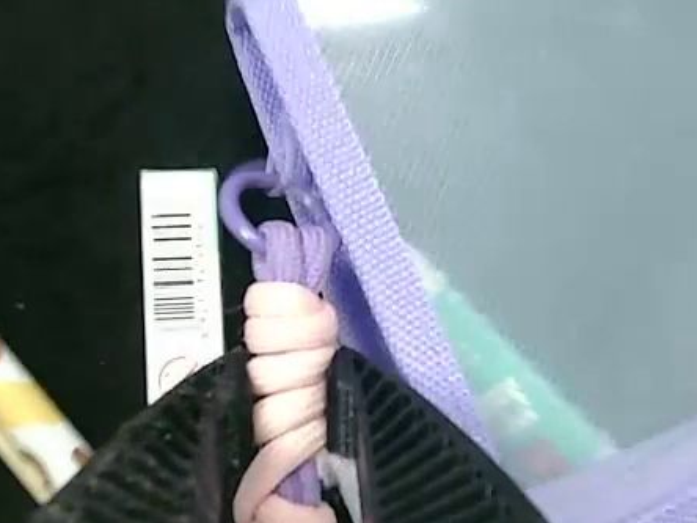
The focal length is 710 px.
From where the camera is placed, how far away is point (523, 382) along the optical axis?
0.553 ft

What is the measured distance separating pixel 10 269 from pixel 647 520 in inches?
6.00

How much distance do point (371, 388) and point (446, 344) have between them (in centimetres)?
3.0

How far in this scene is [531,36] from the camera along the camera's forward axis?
0.181 metres

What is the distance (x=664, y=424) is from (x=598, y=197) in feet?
0.187

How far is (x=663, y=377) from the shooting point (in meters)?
0.172

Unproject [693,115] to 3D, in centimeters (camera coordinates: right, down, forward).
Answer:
(8.7, -3.7, 18.2)

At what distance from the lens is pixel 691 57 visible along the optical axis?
7.23 inches

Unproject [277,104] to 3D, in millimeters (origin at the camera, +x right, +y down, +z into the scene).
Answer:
(-16, -35, 161)

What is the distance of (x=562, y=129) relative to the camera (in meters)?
0.178

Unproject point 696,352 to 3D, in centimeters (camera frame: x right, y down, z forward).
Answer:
(8.4, 2.2, 17.4)

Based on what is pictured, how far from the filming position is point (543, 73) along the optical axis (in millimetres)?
180

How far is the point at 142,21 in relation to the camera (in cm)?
17.3

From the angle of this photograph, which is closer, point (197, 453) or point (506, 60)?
point (197, 453)

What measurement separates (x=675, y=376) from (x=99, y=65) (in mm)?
157

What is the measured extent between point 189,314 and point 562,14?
119 mm

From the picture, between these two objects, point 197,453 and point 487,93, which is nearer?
point 197,453

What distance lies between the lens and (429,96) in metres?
0.176

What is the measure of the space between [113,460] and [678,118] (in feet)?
0.511

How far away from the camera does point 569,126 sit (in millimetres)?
179
